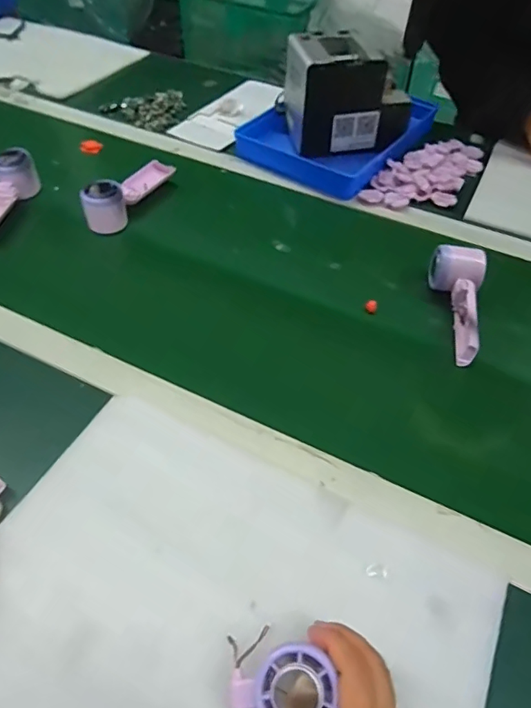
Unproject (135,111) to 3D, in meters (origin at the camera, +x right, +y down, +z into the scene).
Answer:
(-0.240, -0.448, 0.953)

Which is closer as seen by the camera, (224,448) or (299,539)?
(299,539)

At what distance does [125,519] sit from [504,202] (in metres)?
0.770

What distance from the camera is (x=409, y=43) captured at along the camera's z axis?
830mm

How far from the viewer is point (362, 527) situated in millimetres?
450

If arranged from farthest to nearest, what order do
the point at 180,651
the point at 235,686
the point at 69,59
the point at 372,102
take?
1. the point at 69,59
2. the point at 372,102
3. the point at 180,651
4. the point at 235,686

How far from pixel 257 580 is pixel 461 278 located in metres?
0.420

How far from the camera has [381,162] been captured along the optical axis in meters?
0.813

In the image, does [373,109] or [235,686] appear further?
[373,109]

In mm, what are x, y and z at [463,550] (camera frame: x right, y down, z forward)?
(169, 168, 440)

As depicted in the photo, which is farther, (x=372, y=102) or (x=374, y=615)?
(x=372, y=102)

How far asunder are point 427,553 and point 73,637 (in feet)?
0.949

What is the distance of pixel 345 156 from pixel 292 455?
575mm

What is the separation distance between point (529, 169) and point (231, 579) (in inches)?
32.14

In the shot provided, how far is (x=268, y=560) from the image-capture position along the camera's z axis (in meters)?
0.431

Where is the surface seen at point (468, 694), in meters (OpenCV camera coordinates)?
(0.146, 0.245, 0.372)

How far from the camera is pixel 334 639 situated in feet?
1.108

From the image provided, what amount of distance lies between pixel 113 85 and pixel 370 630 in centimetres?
102.1

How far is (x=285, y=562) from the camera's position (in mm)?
430

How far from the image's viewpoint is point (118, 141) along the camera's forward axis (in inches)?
35.57

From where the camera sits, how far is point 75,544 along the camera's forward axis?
437 millimetres

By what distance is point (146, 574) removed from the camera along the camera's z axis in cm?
42.3

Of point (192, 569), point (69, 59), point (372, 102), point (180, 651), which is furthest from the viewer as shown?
point (69, 59)
